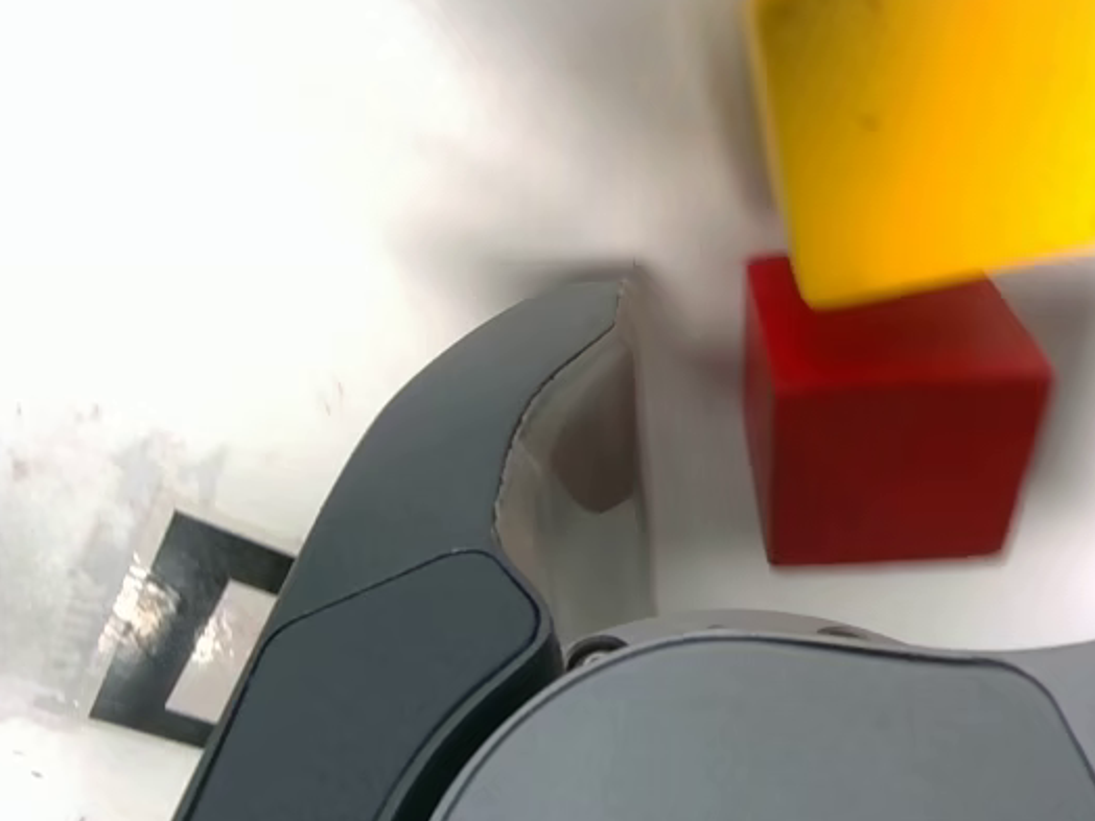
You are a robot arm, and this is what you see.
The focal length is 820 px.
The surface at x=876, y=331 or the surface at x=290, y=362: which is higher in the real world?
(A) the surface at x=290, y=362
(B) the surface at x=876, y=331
B

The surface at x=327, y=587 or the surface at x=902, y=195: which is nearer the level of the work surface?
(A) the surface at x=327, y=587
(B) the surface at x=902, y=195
B

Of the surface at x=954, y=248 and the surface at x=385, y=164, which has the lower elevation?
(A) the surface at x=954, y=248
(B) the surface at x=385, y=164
B

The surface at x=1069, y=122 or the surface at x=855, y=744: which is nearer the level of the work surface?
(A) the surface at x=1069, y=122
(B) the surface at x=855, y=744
A

